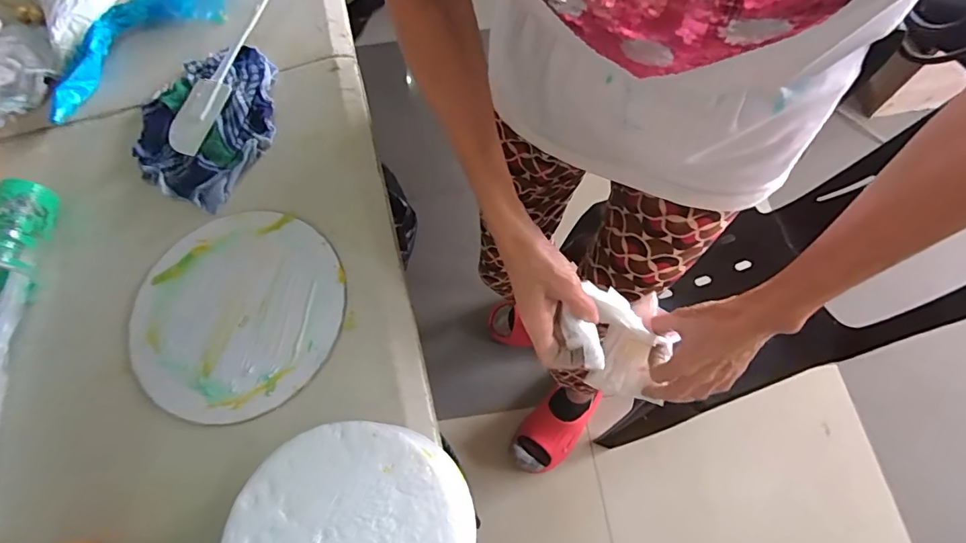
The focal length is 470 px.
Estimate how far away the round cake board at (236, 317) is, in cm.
43.1
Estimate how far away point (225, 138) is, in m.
0.48
